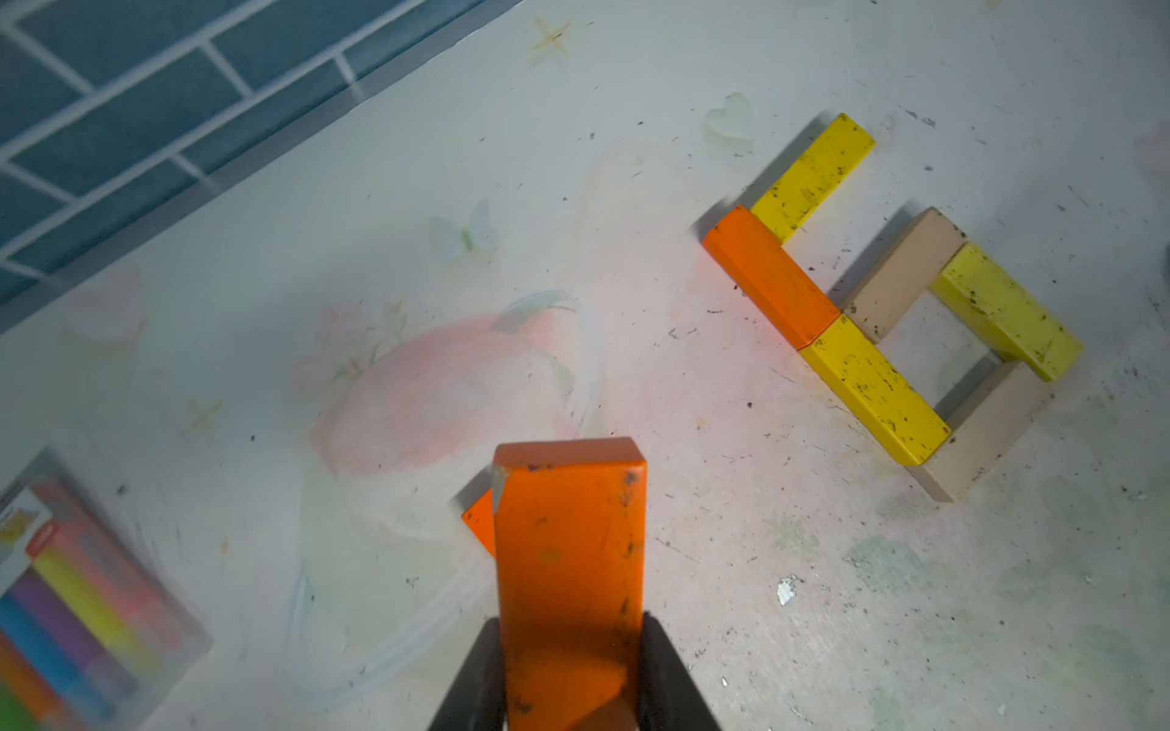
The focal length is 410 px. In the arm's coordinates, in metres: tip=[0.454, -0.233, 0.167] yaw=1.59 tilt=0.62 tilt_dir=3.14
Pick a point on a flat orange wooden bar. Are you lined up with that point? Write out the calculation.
Flat orange wooden bar: at (570, 538)
Spot straight below the gripper: (573, 620)
Offset right in the picture ≈ -0.001 m
Offset up in the picture ≈ 0.021 m
Picture right, in the arm's axes = (cos(yaw), sin(yaw)) = (cos(1.59), sin(1.59)) = (-0.019, 1.000)
Picture up, in the arm's axes = (-sin(yaw), cos(yaw)) = (-1.000, -0.019)
Move = offset right × picture right + offset up × picture up = -0.001 × (-0.019, 1.000) + 0.021 × (-1.000, -0.019) = (-0.021, -0.001) m
New position = tip + move = (0.454, -0.233) + (-0.021, -0.001) = (0.433, -0.234) m
Length of the move = √((-0.021)² + (-0.001)²) = 0.021 m
Lined up (within 0.02 m)? 0.021 ≥ 0.02, so no
